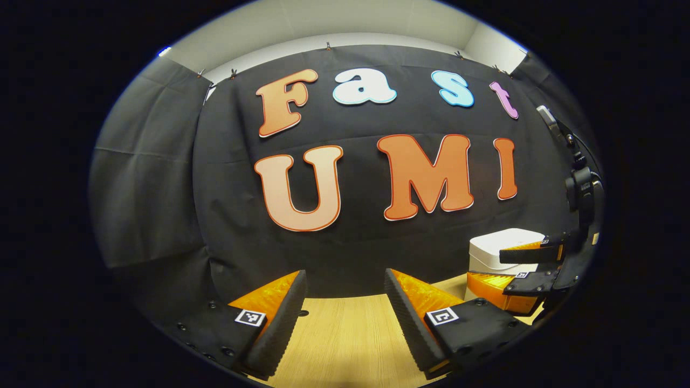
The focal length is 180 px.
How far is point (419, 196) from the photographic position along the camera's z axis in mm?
519

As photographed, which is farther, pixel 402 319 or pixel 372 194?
pixel 372 194

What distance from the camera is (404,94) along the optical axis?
0.512 m

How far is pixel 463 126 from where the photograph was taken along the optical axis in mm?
497

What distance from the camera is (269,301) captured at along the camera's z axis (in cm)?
8.6

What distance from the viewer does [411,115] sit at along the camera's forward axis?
50.8cm

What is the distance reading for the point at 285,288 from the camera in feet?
0.351

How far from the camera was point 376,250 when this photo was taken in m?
0.550

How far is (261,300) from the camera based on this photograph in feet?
0.278

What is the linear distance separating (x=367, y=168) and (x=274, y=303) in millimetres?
493

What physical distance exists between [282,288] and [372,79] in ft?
2.467

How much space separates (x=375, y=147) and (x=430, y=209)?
0.294 meters

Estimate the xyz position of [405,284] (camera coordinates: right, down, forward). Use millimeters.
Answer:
(48, 76, 111)

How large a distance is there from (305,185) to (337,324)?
0.559m

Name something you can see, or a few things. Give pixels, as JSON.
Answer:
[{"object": "bin", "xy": [487, 251]}]

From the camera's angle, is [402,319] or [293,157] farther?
[293,157]

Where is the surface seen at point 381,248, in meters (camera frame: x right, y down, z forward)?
(0.132, 0.195, 0.548)

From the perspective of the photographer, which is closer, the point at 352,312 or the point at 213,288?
the point at 213,288
